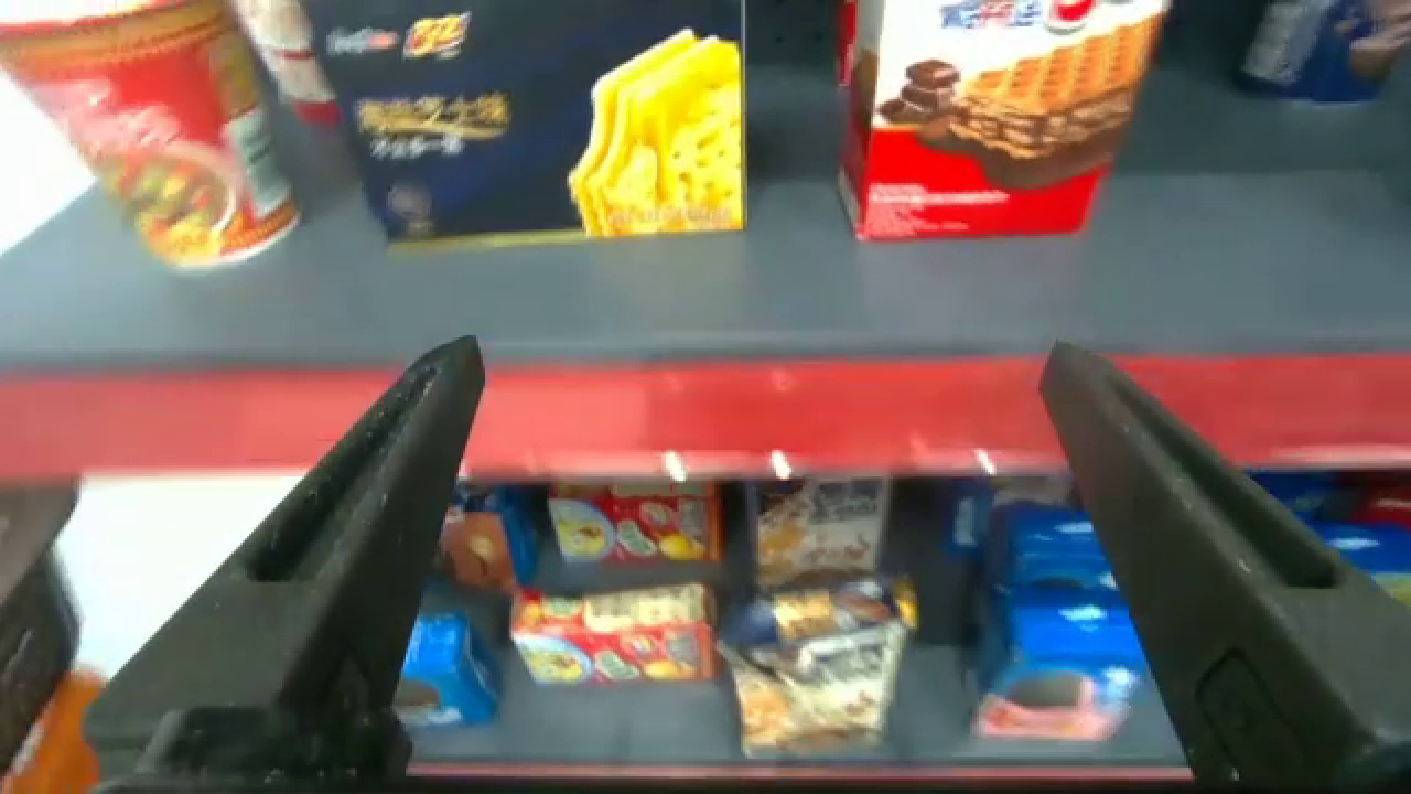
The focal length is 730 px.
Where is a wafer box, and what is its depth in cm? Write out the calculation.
Location: (545, 111)
Opposite edges: (345, 122), (741, 122)
Span in pixels = 741 - 345 = 396 px
True span ≈ 15.5 cm
Distance = focal length × true span / span in pixels = 730 × 15.5 / 396 = 28.6 cm
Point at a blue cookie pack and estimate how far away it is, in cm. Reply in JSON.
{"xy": [448, 691], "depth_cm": 54.1}
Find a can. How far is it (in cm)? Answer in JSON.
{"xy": [135, 69], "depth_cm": 26.0}
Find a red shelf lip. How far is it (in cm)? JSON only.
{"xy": [942, 417], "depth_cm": 26.7}
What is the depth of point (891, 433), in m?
0.270
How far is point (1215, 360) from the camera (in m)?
0.258
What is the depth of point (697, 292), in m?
0.293
